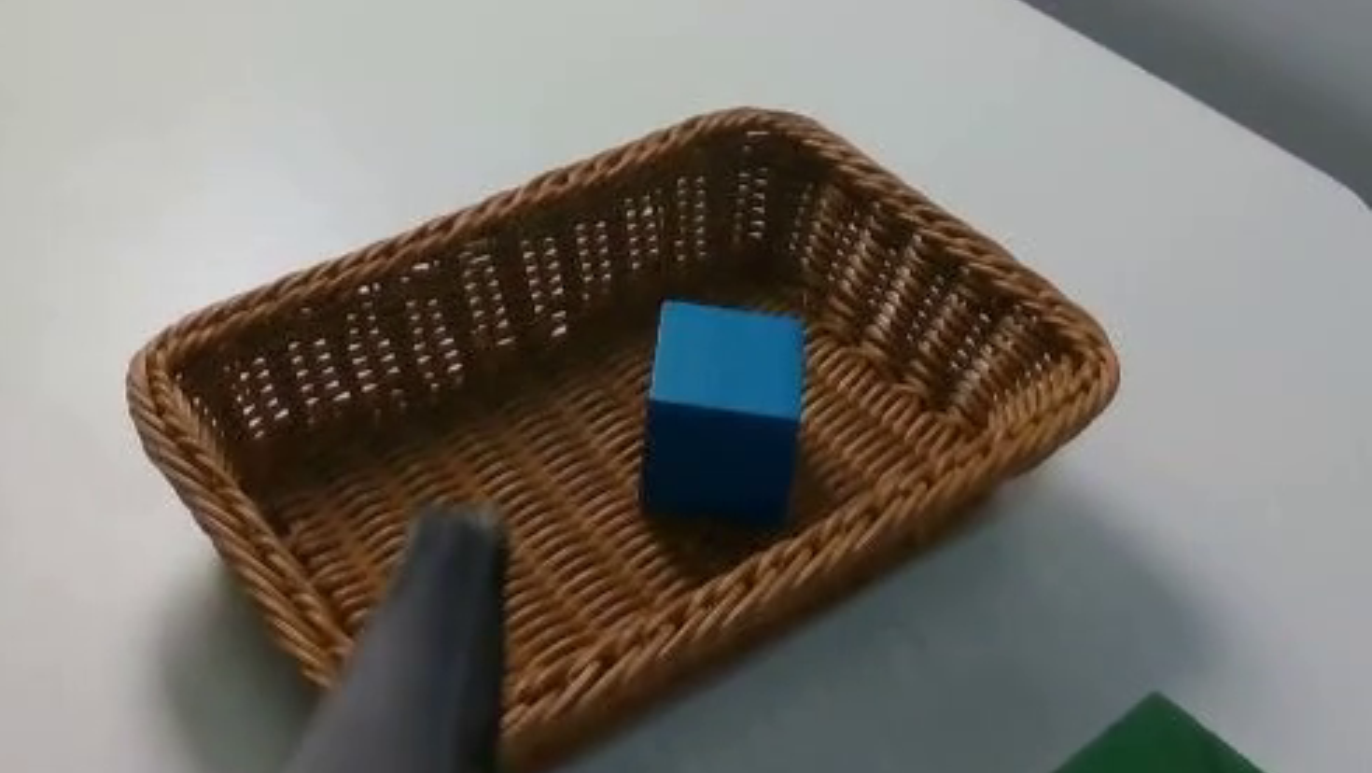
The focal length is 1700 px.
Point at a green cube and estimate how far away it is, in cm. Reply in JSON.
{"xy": [1157, 754], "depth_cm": 46.7}
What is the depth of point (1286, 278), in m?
0.721
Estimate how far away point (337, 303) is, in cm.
59.8
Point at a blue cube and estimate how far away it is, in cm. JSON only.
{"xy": [729, 379], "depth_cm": 56.3}
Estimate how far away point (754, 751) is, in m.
0.522
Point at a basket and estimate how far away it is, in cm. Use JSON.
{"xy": [455, 362], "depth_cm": 63.6}
